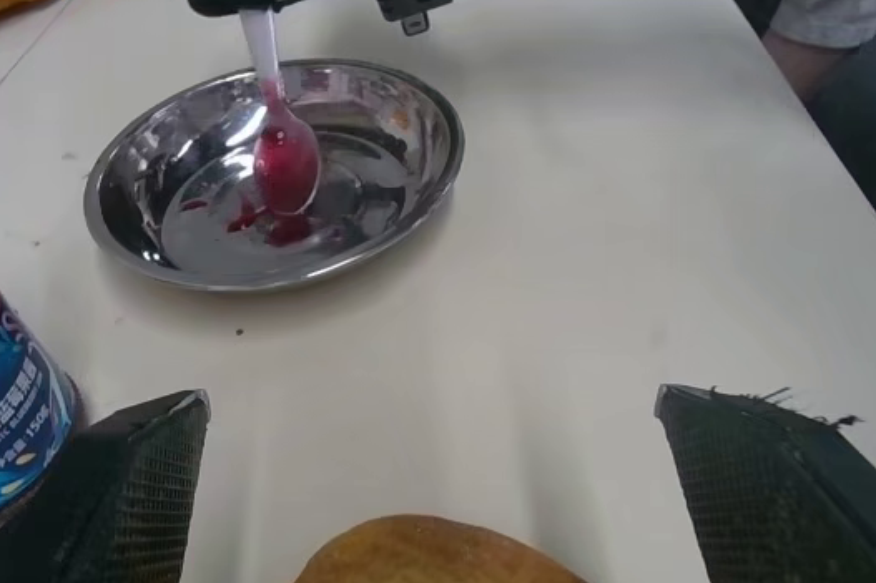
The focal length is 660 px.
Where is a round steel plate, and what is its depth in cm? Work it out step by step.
Pixel: (398, 107)
Edges: (85, 216), (463, 140)
Apparent size = sqrt((463 - 85)^2 + (216 - 140)^2) = 386 px
Physical size ≈ 13.6 cm
Depth = focal length * physical size / apparent size = 660 * 13.6 / 386 = 23.3 cm
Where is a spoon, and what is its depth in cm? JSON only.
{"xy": [278, 133], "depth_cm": 23.1}
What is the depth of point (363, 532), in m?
0.145
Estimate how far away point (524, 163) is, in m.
0.262
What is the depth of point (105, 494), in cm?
6.7
